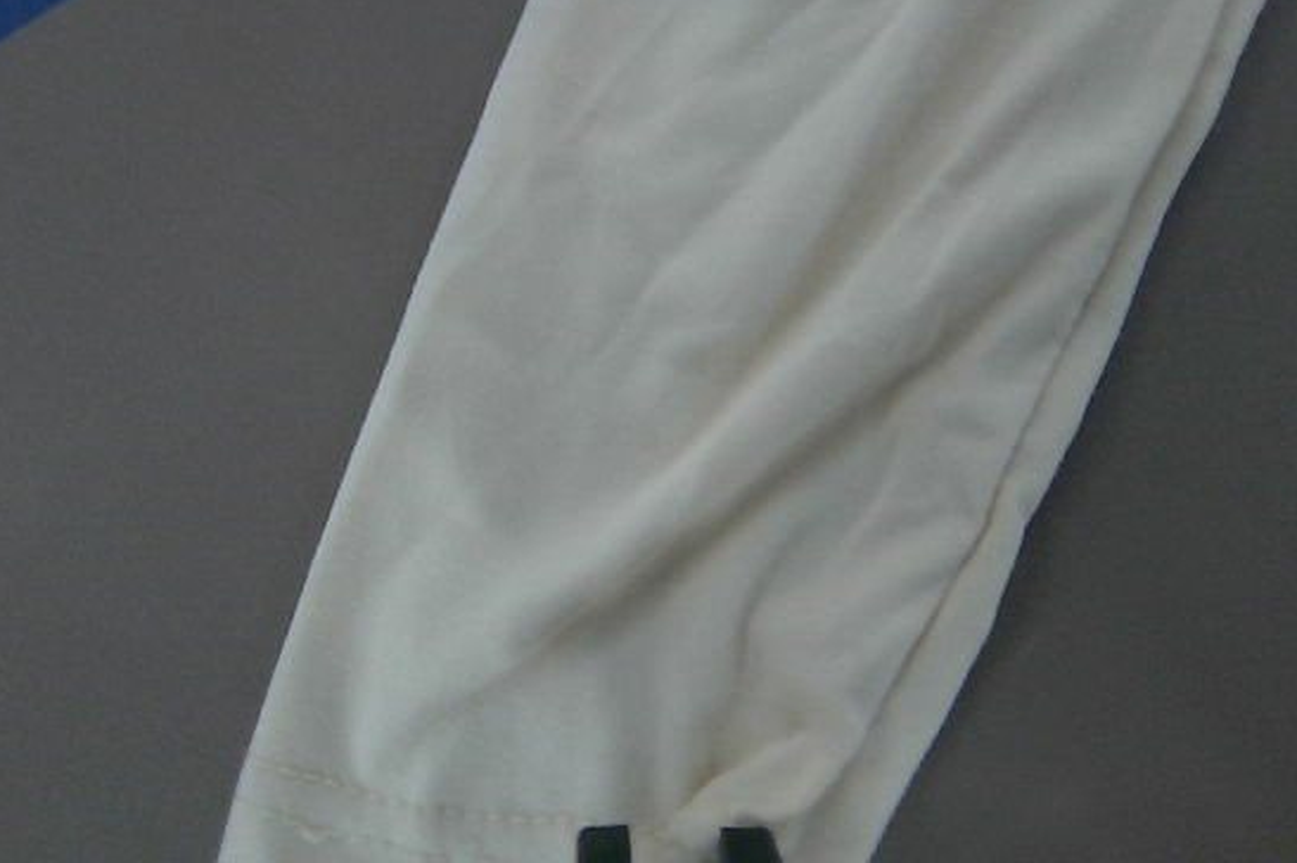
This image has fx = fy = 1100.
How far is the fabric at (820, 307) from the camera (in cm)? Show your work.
Actual size ≈ 10.5 cm
Endpoints: (468, 155), (1077, 419)
Size in pixels = √((1077 − 468)² + (419 − 155)²) = 664 px
Depth = focal length × actual size ÷ size in pixels = 1100 × 10.5 ÷ 664 = 17.4 cm
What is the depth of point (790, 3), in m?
0.183
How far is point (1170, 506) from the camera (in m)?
0.172
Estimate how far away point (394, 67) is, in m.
0.189
